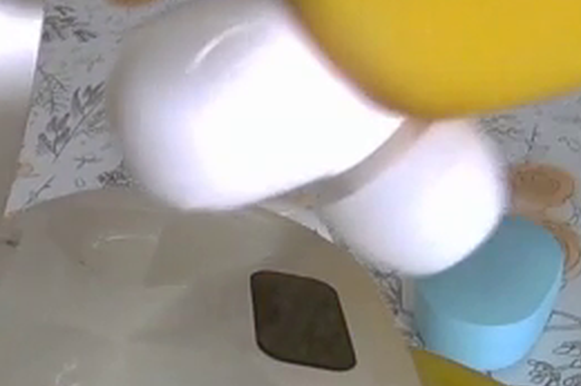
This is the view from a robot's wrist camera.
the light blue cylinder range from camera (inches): 10.5
